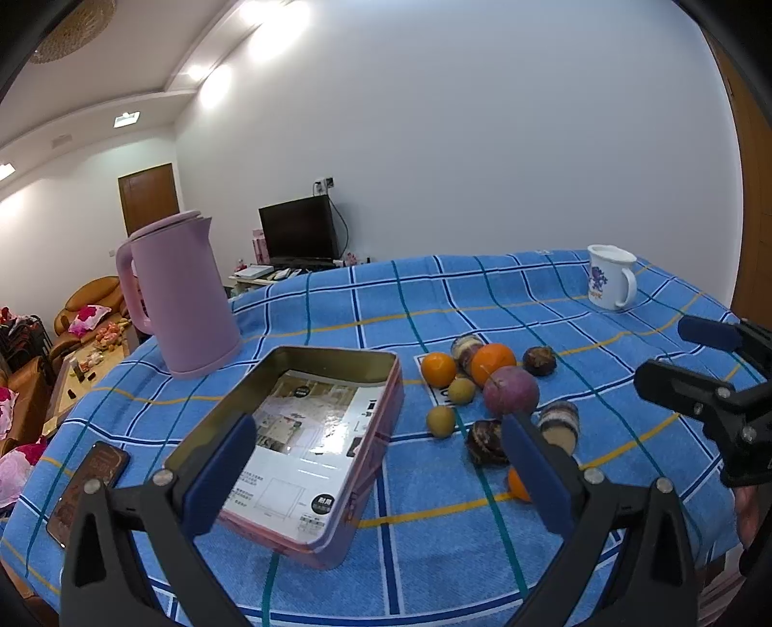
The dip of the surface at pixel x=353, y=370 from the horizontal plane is 88 deg.
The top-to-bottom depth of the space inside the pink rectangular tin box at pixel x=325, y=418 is 4.3 cm.
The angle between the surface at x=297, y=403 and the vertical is 90 deg.
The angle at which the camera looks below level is 25 deg.
